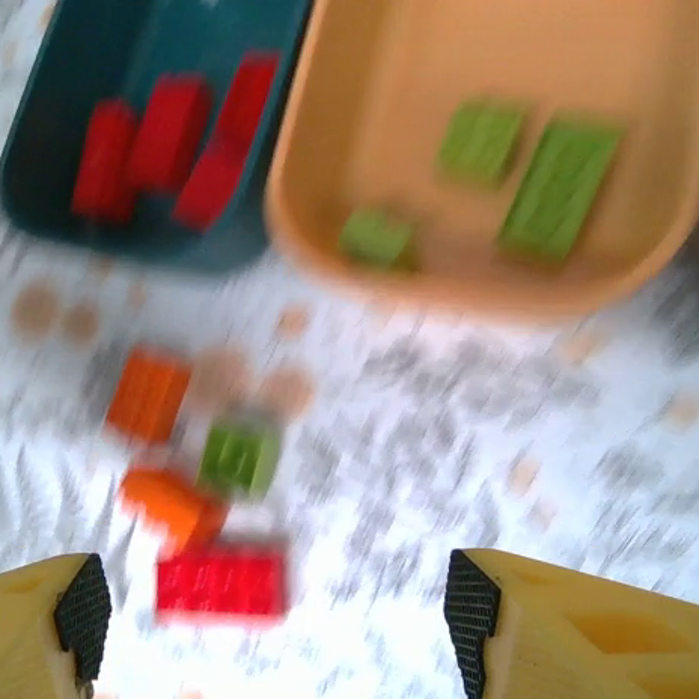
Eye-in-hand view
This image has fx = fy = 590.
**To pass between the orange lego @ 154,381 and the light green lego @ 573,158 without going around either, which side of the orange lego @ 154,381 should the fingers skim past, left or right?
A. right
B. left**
A

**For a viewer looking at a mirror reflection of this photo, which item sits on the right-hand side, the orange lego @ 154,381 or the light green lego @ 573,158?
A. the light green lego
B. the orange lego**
B

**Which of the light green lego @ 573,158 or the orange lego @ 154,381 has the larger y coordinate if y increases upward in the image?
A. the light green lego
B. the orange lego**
A

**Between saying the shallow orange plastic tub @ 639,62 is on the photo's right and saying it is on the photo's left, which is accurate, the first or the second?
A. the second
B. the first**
B

